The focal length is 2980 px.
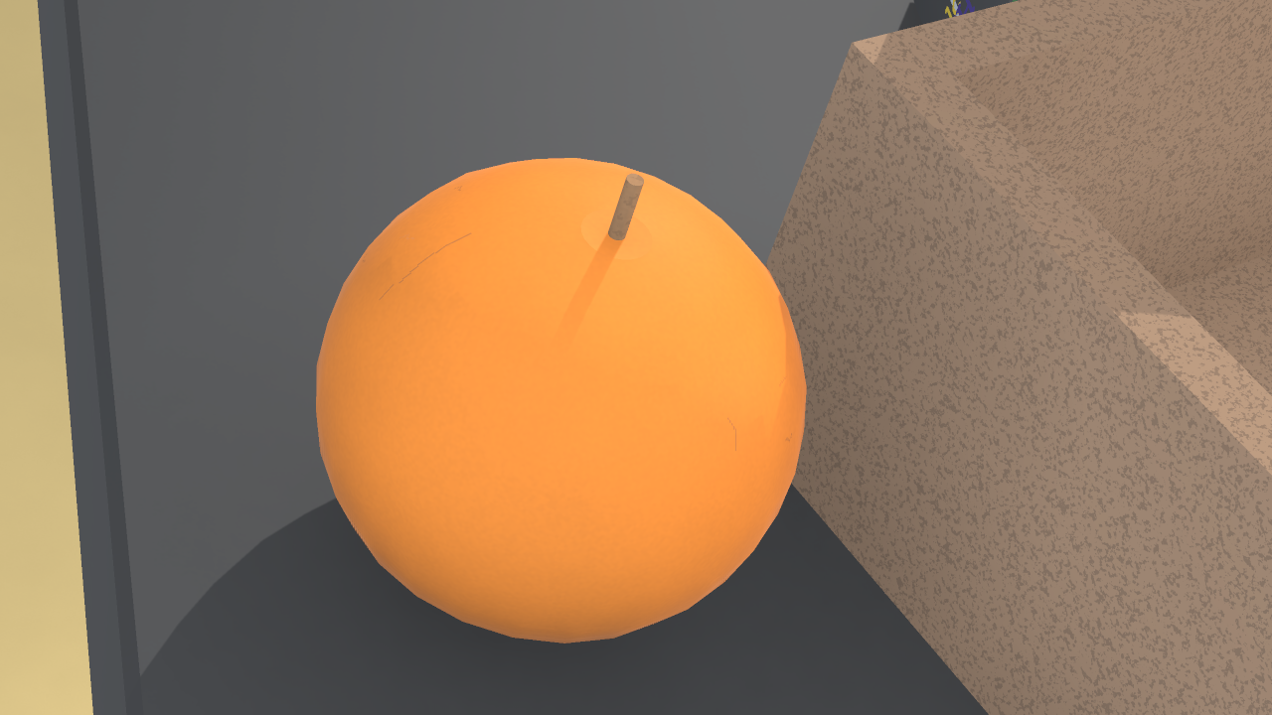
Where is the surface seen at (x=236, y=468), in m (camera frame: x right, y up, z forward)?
(-0.061, -0.017, 0.452)

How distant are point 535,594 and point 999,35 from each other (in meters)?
0.12

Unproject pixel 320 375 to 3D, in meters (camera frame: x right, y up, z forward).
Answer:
(-0.045, -0.003, 0.425)

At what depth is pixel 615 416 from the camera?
1.308 feet

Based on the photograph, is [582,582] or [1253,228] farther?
[1253,228]

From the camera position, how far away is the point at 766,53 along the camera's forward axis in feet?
1.85

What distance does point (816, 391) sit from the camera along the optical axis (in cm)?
46.9

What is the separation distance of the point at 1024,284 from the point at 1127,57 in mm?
62

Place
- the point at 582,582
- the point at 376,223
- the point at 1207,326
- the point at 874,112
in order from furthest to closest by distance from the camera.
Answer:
1. the point at 1207,326
2. the point at 376,223
3. the point at 874,112
4. the point at 582,582

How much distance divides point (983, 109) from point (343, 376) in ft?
0.34

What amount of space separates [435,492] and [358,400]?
1.8 centimetres

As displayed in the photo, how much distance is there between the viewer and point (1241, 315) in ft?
1.76

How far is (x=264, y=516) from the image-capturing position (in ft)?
1.46

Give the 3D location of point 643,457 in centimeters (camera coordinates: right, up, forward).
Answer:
(0.1, -1.3, 40.0)

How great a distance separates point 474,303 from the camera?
0.40 metres

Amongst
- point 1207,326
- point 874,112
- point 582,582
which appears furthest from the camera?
point 1207,326

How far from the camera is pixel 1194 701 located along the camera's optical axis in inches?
16.44

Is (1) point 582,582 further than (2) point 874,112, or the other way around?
(2) point 874,112

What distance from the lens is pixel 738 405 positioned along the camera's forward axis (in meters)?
0.41

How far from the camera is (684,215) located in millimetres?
420

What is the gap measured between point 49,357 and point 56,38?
0.80 m

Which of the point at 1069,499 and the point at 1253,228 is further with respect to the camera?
the point at 1253,228

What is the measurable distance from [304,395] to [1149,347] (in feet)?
0.45
